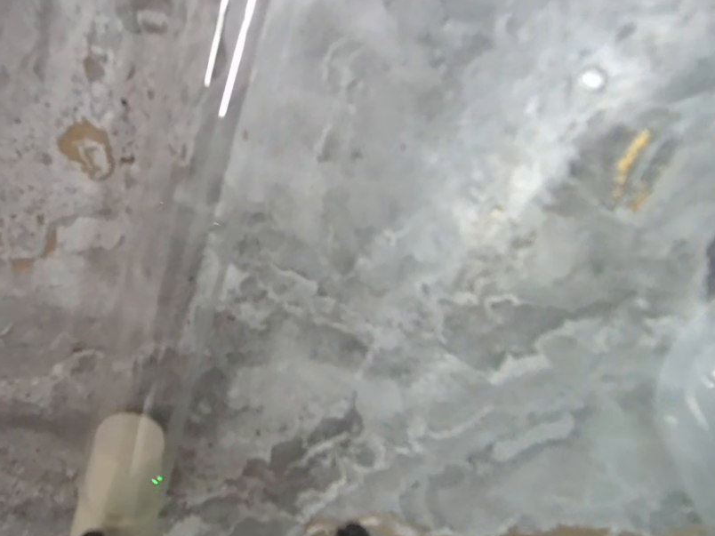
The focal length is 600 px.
[INFO] direct distance pixel column 458, row 152–the white-capped tube at column 122, row 476 (mm): 76
[INFO] shallower of pixel column 126, row 23 and the white-capped tube at column 122, row 476: pixel column 126, row 23
[INFO] range pixel column 338, row 68 to pixel column 152, row 103 (mm): 26
[INFO] sensor-to-pixel column 152, row 103 distance (mm): 78
[INFO] viewer distance to pixel column 36, row 130 (mm): 78
[INFO] direct distance pixel column 36, row 130–pixel column 126, row 23 (mm): 20
[INFO] pixel column 82, row 397 → pixel column 60, row 338 length (mm): 12
